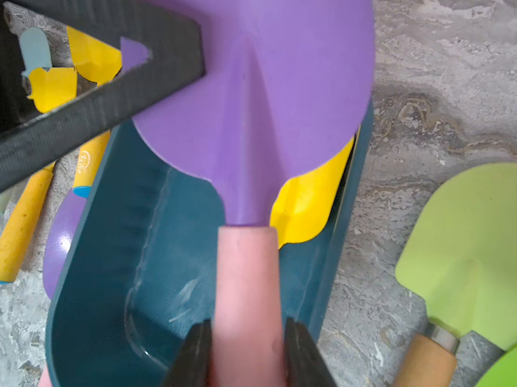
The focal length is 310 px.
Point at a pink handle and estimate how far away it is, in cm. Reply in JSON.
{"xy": [247, 373], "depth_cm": 7.6}
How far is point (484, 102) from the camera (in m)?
0.20
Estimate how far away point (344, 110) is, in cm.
8.8
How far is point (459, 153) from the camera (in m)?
0.20
